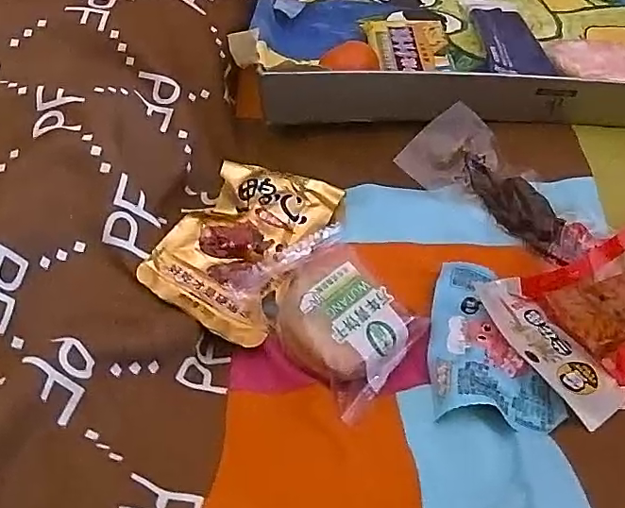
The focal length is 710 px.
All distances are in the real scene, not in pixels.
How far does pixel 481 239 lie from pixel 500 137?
80mm

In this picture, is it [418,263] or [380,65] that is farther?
[380,65]

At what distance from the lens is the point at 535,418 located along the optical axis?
0.27 m

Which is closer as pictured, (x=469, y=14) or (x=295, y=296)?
(x=295, y=296)

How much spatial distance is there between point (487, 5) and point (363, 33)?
4.47 inches

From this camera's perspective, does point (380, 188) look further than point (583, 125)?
No

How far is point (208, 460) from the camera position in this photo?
9.27 inches

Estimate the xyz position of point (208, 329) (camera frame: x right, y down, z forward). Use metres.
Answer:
(-0.046, 0.032, 0.306)

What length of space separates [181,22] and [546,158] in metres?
0.22

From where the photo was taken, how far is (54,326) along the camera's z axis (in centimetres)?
26.1

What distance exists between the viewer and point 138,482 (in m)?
0.21

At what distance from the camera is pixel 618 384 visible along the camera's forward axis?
0.937ft

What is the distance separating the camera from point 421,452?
0.841ft

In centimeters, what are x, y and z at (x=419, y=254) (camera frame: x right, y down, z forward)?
(5.1, 0.0, 33.3)

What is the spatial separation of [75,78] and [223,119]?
0.298 ft

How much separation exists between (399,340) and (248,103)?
206 mm

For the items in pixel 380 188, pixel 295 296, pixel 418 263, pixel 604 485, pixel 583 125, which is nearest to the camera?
pixel 604 485

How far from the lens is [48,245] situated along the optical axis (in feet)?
0.93

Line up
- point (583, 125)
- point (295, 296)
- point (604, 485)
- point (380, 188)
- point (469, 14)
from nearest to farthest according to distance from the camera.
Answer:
point (604, 485) → point (295, 296) → point (380, 188) → point (583, 125) → point (469, 14)

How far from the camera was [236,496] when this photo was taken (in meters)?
0.22

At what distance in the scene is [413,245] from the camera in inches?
13.24

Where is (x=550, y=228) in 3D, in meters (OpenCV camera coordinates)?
(0.118, -0.014, 0.340)

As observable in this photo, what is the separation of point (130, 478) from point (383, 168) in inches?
8.96
